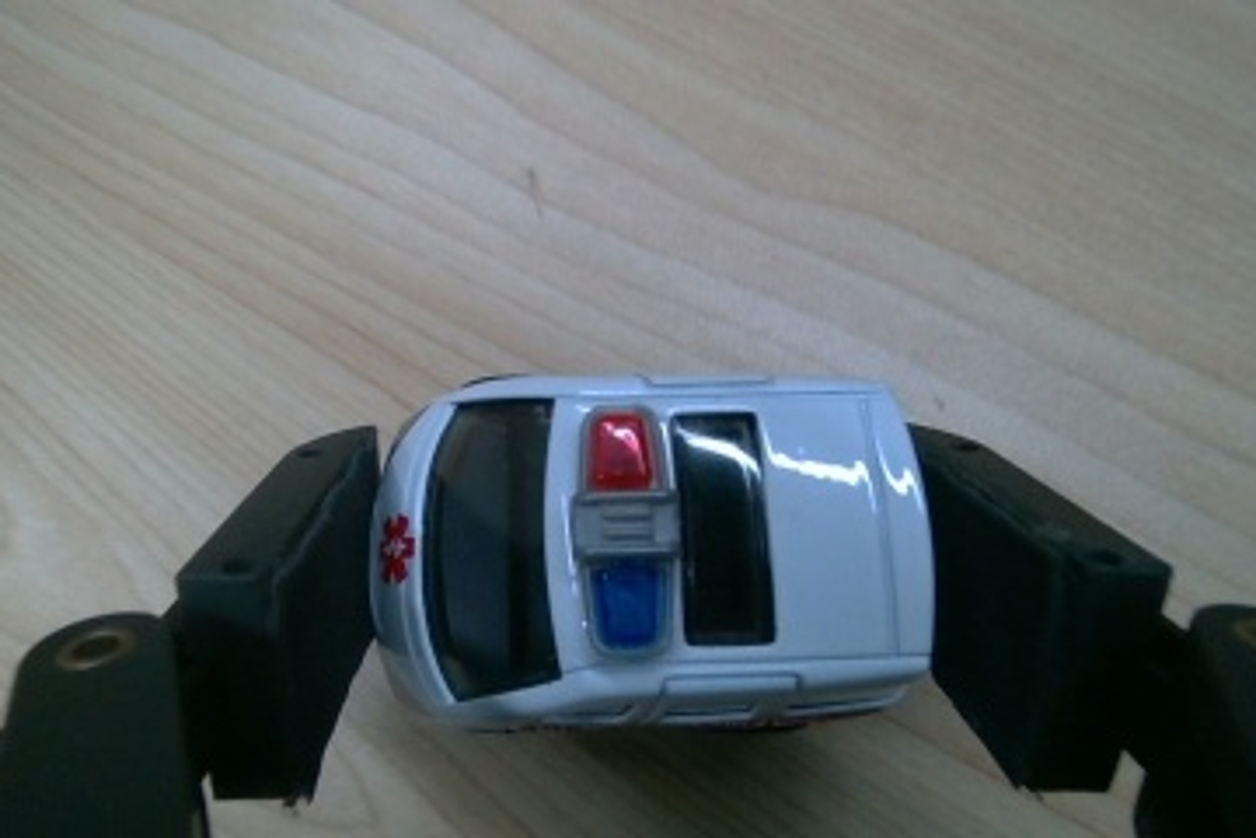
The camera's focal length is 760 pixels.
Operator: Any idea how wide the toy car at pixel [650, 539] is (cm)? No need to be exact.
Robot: In reality, the toy car at pixel [650, 539] is 3 centimeters wide.
